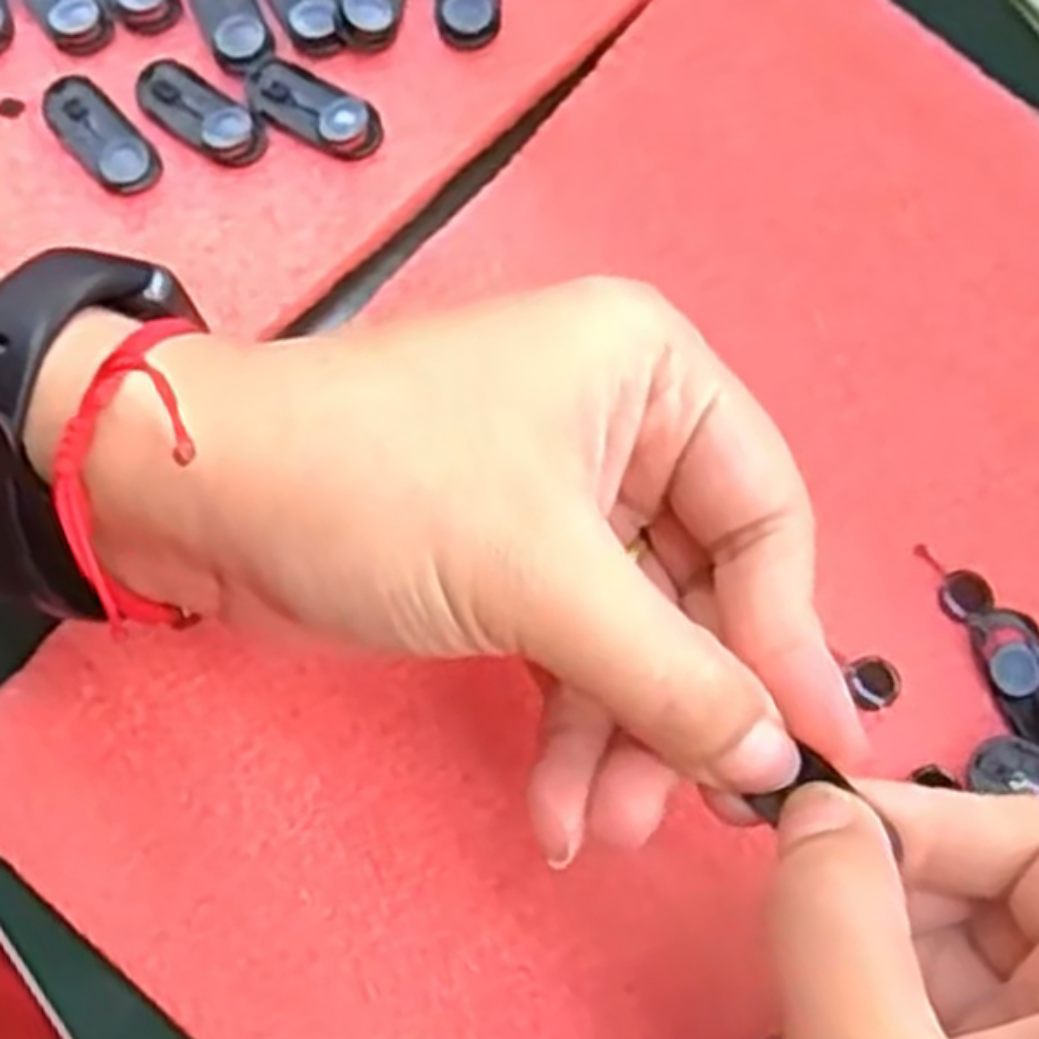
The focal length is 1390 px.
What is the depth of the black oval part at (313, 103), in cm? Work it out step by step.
Edge pixels: (248, 77), (379, 146)
Real span ≈ 3.2 cm
Span in pixels = sqrt((379 - 248)^2 + (146 - 77)^2) = 148 px
Depth = focal length * real span / span in pixels = 1390 * 3.2 / 148 = 30.1 cm
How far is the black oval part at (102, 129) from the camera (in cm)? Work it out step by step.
Edge pixels: (50, 86), (148, 189)
Real span ≈ 3.1 cm
Span in pixels = sqrt((148 - 50)^2 + (189 - 86)^2) = 142 px
Depth = focal length * real span / span in pixels = 1390 * 3.1 / 142 = 30.3 cm
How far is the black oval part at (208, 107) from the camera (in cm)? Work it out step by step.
Edge pixels: (140, 73), (259, 156)
Real span ≈ 3.1 cm
Span in pixels = sqrt((259 - 140)^2 + (156 - 73)^2) = 145 px
Depth = focal length * real span / span in pixels = 1390 * 3.1 / 145 = 29.7 cm
